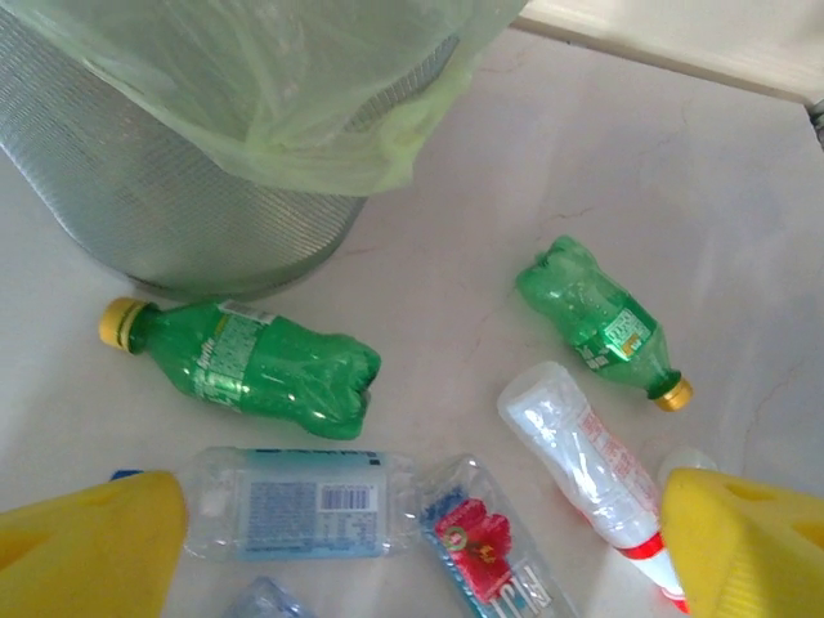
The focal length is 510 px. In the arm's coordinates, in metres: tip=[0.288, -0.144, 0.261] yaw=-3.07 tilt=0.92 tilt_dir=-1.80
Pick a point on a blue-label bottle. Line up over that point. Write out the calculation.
Blue-label bottle: pixel (290, 504)
Going straight down, the gripper lands at: (288, 518)
Gap right in the image ≈ 0.000 m
Gap up in the image ≈ 0.006 m
Image right, in the arm's axes = (cos(yaw), sin(yaw)) = (cos(-3.07), sin(-3.07)) = (-0.997, -0.072)
Image up, in the arm's axes = (-sin(yaw), cos(yaw)) = (0.072, -0.997)
Move = gap right × image right + gap up × image up = 0.000 × (-0.997, -0.072) + 0.006 × (0.072, -0.997) = (0.000, -0.006) m
New position = tip + move = (0.288, -0.144) + (0.000, -0.006) = (0.288, -0.150) m
Distance to move = √(0.000² + (-0.006)²) = 0.006 m
Lined up before the move (within 0.02 m)? 0.006 < 0.02, so yes
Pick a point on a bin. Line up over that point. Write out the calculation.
Bin: pixel (169, 193)
Going straight down, the gripper lands at: (288, 518)
Gap right in the image ≈ -0.070 m
Gap up in the image ≈ 0.118 m
Image right, in the arm's axes = (cos(yaw), sin(yaw)) = (cos(-3.07), sin(-3.07)) = (-0.997, -0.072)
Image up, in the arm's axes = (-sin(yaw), cos(yaw)) = (0.072, -0.997)
Move = gap right × image right + gap up × image up = -0.070 × (-0.997, -0.072) + 0.118 × (0.072, -0.997) = (0.078, -0.113) m
New position = tip + move = (0.288, -0.144) + (0.078, -0.113) = (0.366, -0.257) m
Distance to move = √(0.078² + (-0.113)²) = 0.137 m
Lined up before the move (within 0.02 m)? 0.137 ≥ 0.02, so no
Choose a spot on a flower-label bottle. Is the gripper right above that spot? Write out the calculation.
Flower-label bottle: pixel (489, 555)
Going straight down, the gripper lands at: (288, 518)
Gap right in the image ≈ 0.114 m
Gap up in the image ≈ -0.020 m
Image right, in the arm's axes = (cos(yaw), sin(yaw)) = (cos(-3.07), sin(-3.07)) = (-0.997, -0.072)
Image up, in the arm's axes = (-sin(yaw), cos(yaw)) = (0.072, -0.997)
Move = gap right × image right + gap up × image up = 0.114 × (-0.997, -0.072) + (-0.020) × (0.072, -0.997) = (-0.115, 0.012) m
New position = tip + move = (0.288, -0.144) + (-0.115, 0.012) = (0.173, -0.132) m
Distance to move = √((-0.115)² + 0.012²) = 0.116 m
Lined up (within 0.02 m)? 0.116 ≥ 0.02, so no
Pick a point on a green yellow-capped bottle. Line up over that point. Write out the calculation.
Green yellow-capped bottle: pixel (246, 367)
Going straight down, the gripper lands at: (288, 518)
Gap right in the image ≈ -0.030 m
Gap up in the image ≈ 0.075 m
Image right, in the arm's axes = (cos(yaw), sin(yaw)) = (cos(-3.07), sin(-3.07)) = (-0.997, -0.072)
Image up, in the arm's axes = (-sin(yaw), cos(yaw)) = (0.072, -0.997)
Move = gap right × image right + gap up × image up = -0.030 × (-0.997, -0.072) + 0.075 × (0.072, -0.997) = (0.035, -0.073) m
New position = tip + move = (0.288, -0.144) + (0.035, -0.073) = (0.323, -0.217) m
Distance to move = √(0.035² + (-0.073)²) = 0.081 m
Lined up before the move (within 0.02 m)? 0.081 ≥ 0.02, so no
